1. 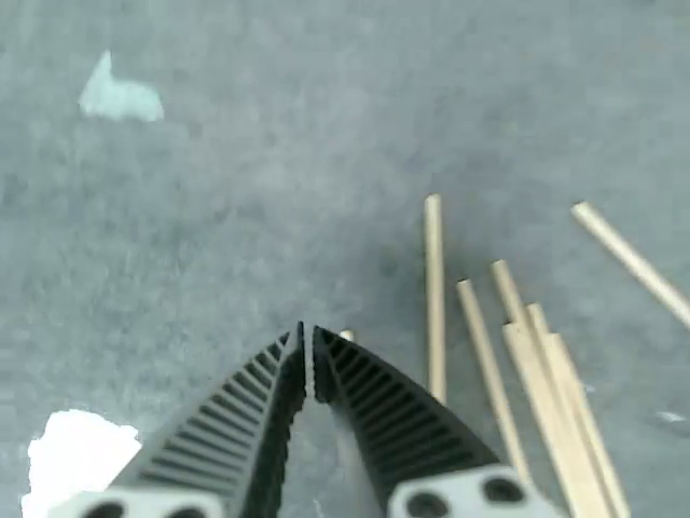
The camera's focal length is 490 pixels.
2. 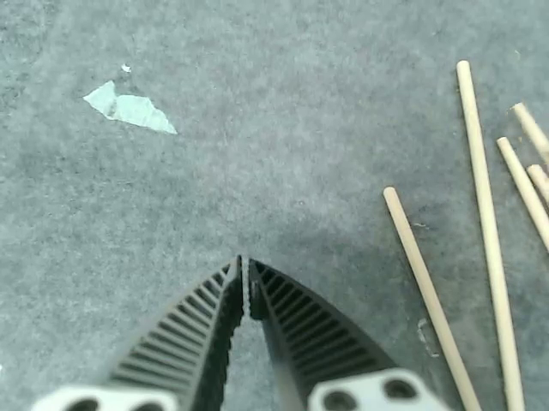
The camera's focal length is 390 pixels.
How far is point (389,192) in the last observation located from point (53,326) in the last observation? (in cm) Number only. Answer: 14.0
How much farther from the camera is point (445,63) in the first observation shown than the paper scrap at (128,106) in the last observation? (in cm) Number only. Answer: 4.1
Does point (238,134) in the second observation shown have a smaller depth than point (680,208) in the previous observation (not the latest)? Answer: Yes
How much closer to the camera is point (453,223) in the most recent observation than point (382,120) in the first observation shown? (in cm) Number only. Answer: 4.2
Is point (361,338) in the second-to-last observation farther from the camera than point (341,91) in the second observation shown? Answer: Yes
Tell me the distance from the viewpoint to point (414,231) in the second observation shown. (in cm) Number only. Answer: 15.7
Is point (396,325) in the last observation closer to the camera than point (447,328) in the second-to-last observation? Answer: Yes
